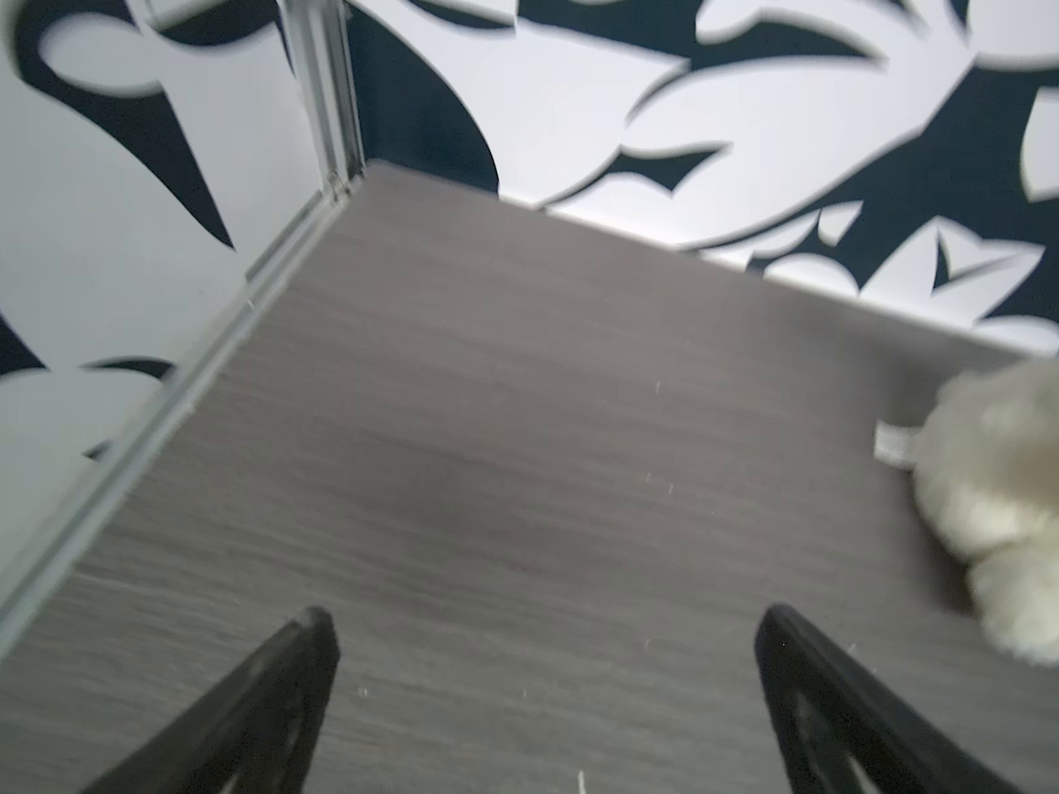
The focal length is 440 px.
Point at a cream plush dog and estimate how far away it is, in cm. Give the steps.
Pixel: (1040, 439)
Edge pixels: (1037, 360), (1037, 663)
Apparent span = 663 - 360 = 303 px
Real span ~ 15.4 cm
Distance = focal length * real span / apparent span = 440 * 15.4 / 303 = 22.4 cm
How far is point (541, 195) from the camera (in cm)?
43.6
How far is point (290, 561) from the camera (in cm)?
21.1
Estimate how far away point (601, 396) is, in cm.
30.1
